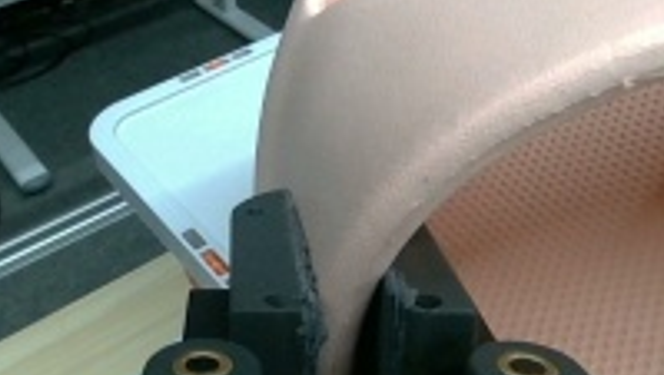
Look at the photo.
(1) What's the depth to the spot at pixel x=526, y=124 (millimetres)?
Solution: The spot at pixel x=526, y=124 has a depth from the camera of 79 millimetres.
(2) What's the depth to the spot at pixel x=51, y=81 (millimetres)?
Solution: The spot at pixel x=51, y=81 has a depth from the camera of 1824 millimetres.
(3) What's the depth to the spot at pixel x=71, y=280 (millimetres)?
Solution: The spot at pixel x=71, y=280 has a depth from the camera of 1327 millimetres.
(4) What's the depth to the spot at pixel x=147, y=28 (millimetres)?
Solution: The spot at pixel x=147, y=28 has a depth from the camera of 2019 millimetres.
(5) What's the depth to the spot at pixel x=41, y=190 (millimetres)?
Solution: The spot at pixel x=41, y=190 has a depth from the camera of 1511 millimetres.
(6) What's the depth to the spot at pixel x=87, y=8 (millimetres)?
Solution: The spot at pixel x=87, y=8 has a depth from the camera of 2108 millimetres.
